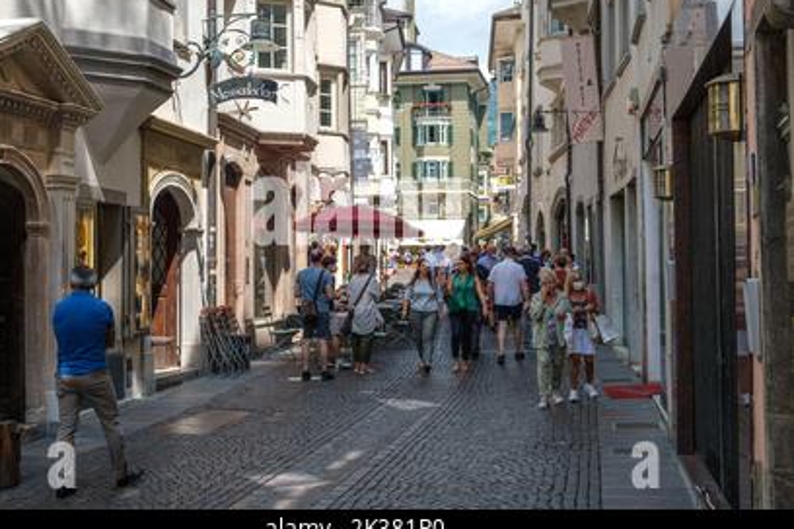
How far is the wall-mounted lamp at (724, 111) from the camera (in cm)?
666.8
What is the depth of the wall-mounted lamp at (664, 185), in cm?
1152.3
